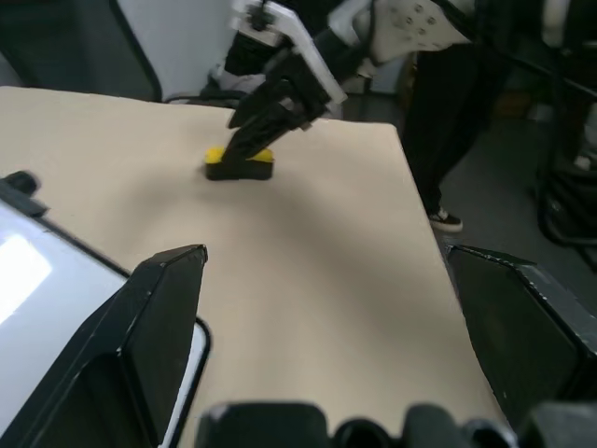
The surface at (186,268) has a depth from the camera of 8.6 cm.
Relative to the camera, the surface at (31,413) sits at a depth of 5.1 cm.
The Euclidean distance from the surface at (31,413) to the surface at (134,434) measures 1.9 cm.
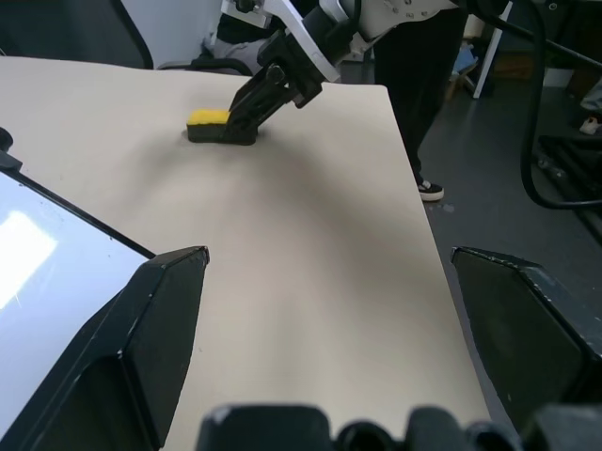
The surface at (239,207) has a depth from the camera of 30.1 cm.
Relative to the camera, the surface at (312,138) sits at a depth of 39.7 cm.
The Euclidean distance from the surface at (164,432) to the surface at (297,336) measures 14.6 cm.
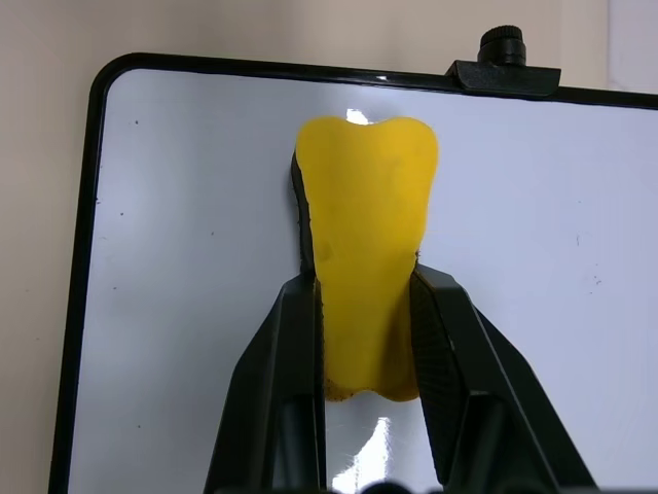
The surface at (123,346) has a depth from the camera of 9.8 cm.
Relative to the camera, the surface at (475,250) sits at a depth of 11.1 cm.
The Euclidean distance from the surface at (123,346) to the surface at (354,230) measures 6.3 cm.
